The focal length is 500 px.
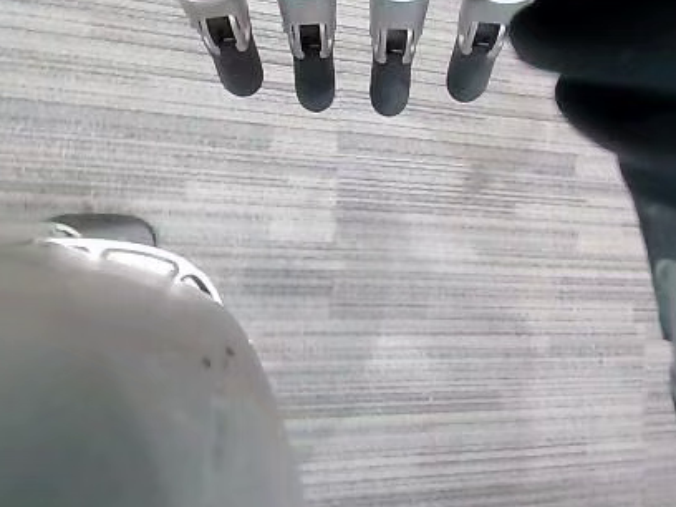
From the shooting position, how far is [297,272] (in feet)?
1.907

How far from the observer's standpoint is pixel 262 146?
55.7 cm

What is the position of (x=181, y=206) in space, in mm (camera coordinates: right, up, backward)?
(-168, 52, -555)

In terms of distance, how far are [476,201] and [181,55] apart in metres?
0.380

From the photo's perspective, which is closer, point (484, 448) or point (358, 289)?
point (358, 289)

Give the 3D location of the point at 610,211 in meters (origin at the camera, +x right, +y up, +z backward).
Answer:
(0.380, 0.059, -0.676)

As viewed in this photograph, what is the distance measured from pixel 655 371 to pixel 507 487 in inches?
10.91

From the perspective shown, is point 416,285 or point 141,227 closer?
point 141,227

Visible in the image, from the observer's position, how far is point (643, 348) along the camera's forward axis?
2.327 feet

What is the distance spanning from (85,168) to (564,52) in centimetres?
55.4

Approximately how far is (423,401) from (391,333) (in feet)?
0.314

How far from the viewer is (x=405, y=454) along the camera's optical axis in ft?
2.060

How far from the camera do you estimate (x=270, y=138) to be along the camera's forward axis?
0.558 meters

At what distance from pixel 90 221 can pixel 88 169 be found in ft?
0.174

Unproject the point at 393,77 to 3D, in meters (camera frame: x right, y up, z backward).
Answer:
(0.018, 0.058, -0.160)

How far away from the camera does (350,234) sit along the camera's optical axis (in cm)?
58.5

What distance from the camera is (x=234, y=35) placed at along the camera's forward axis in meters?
0.136

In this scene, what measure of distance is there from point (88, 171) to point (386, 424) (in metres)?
0.437

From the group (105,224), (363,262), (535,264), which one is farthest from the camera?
(535,264)

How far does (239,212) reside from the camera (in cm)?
56.5

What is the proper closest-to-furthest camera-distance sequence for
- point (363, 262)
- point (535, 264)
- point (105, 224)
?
point (105, 224) → point (363, 262) → point (535, 264)

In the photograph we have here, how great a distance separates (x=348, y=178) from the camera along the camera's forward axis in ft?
1.900

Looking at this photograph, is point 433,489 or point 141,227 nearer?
point 141,227
